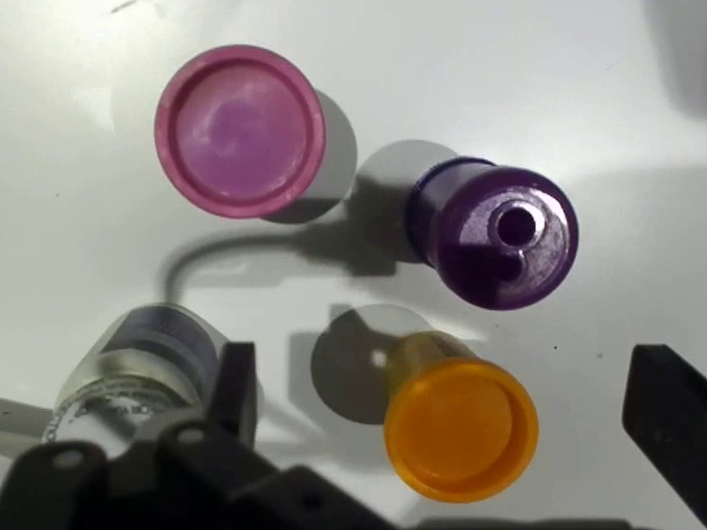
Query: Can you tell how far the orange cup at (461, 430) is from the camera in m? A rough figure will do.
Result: ~0.24 m
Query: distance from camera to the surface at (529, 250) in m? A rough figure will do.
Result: ~0.22 m
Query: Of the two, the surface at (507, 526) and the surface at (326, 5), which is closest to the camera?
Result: the surface at (326, 5)
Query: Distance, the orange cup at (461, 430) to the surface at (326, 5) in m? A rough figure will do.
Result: ~0.16 m
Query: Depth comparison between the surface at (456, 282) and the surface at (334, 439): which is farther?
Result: the surface at (334, 439)
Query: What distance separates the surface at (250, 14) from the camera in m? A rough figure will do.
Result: ~0.25 m
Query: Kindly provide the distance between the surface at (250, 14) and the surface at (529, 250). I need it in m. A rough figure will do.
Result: ~0.13 m
